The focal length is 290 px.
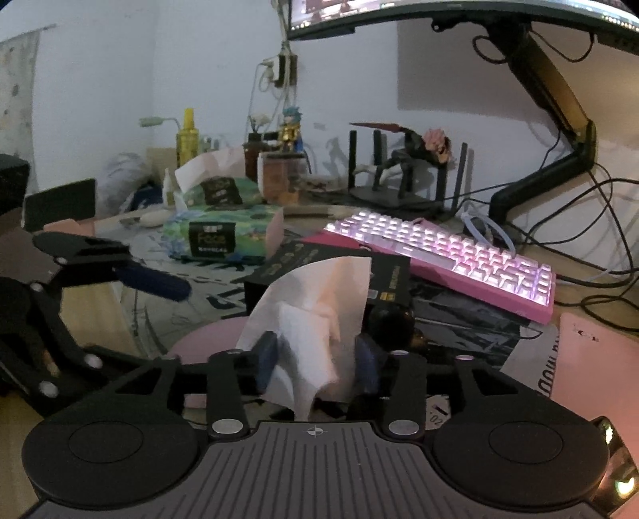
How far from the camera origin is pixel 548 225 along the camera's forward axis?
1.480 feet

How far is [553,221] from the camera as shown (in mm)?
441

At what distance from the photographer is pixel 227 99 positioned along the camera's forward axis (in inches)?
35.22

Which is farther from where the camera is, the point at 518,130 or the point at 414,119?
the point at 414,119

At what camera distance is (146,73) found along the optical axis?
46.39 inches

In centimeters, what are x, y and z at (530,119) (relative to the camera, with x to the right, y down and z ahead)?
(41.2, -28.3, 40.7)

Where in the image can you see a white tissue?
(315, 307)

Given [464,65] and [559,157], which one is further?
[464,65]

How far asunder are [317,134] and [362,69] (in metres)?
0.208

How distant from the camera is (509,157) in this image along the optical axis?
1.514 feet

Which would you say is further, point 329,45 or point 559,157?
point 329,45

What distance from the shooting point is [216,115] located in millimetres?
955

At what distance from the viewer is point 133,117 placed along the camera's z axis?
4.025ft

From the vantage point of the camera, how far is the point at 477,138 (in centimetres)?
49.1

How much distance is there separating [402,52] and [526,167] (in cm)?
36.1

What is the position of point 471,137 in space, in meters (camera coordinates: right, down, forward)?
(0.313, -0.260, 0.496)

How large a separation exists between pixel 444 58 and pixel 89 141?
5.274 ft

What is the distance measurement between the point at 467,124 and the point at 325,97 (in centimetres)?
35.7
